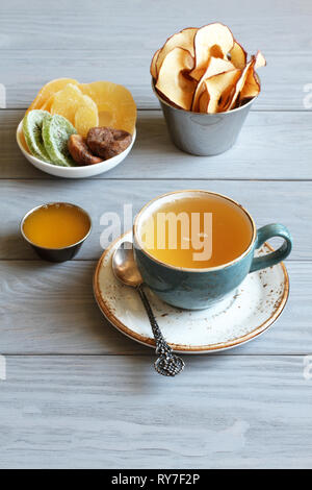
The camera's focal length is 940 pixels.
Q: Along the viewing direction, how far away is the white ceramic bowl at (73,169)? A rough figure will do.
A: 89 cm.
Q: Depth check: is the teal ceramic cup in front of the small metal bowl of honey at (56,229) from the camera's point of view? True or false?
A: True.
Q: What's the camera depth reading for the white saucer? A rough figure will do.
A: 74 cm.
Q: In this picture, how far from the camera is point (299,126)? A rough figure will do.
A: 97 cm.
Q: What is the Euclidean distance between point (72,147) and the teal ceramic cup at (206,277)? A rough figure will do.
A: 25 cm.
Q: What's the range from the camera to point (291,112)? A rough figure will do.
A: 99 cm.
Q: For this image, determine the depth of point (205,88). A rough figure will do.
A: 87 cm.
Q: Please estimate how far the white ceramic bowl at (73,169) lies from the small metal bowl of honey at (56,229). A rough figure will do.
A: 9 cm.
